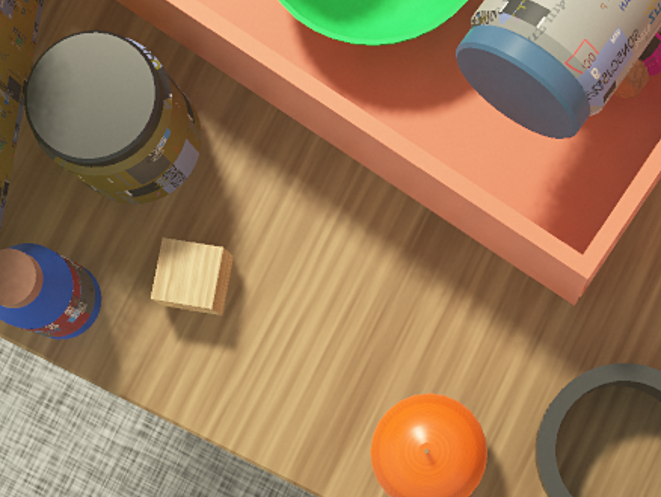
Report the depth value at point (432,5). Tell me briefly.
It's roughly 90.4 centimeters from the lens.
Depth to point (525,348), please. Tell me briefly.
It's about 88.5 centimeters away.
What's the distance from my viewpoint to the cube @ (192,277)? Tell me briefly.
Close to 87.5 centimeters.
